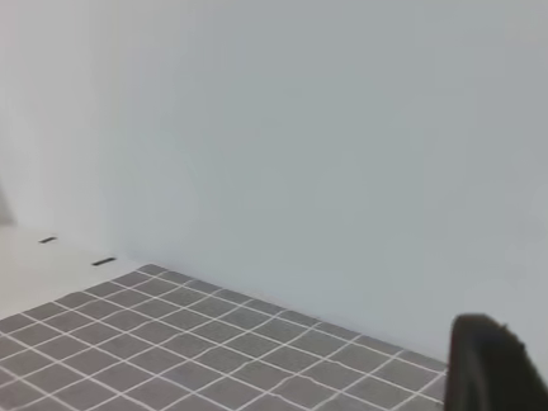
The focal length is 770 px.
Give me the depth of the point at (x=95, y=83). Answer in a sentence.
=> In camera coordinates, the point at (x=95, y=83) has a depth of 95.5 cm.
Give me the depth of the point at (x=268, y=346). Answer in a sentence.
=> In camera coordinates, the point at (x=268, y=346) has a depth of 71.5 cm.
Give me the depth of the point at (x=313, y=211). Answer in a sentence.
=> In camera coordinates, the point at (x=313, y=211) has a depth of 74.9 cm.
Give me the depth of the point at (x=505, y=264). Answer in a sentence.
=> In camera coordinates, the point at (x=505, y=264) has a depth of 62.3 cm.
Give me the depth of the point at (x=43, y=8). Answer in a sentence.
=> In camera coordinates, the point at (x=43, y=8) has a depth of 99.7 cm.
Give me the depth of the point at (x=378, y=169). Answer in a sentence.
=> In camera coordinates, the point at (x=378, y=169) has a depth of 68.6 cm.
